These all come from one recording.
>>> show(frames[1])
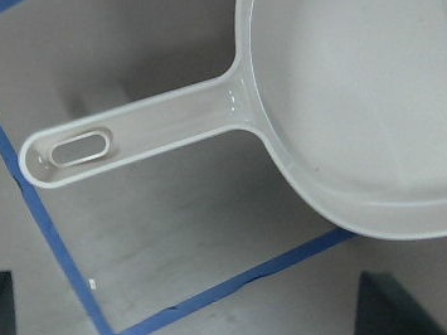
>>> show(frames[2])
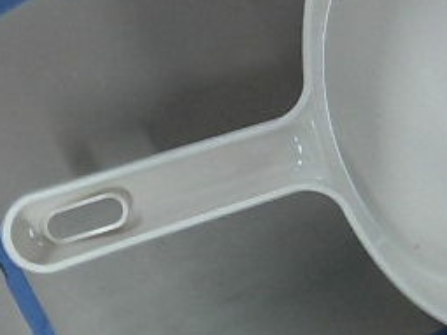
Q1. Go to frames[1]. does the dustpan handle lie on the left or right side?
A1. left

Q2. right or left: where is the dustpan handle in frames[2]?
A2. left

